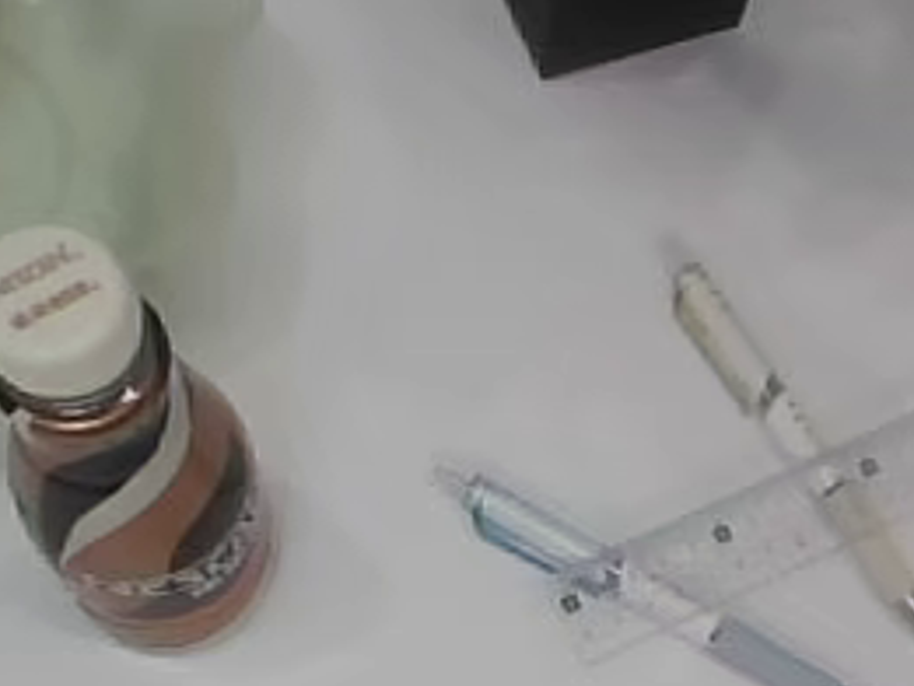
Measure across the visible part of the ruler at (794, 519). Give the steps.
Physical size ≈ 2.9 cm
Edge pixels: (775, 477), (814, 563)
Apparent size = √((814 - 775)² + (563 - 477)²) = 94 px
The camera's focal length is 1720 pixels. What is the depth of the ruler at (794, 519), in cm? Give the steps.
Distance from the camera = focal length · physical size / apparent size = 1720 · 2.9 / 94 = 53.1 cm
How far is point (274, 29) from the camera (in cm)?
55.2
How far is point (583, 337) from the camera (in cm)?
52.9
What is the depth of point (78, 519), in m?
0.397
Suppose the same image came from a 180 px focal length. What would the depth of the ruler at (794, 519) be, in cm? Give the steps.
Distance from the camera = focal length · physical size / apparent size = 180 · 2.9 / 94 = 5.6 cm
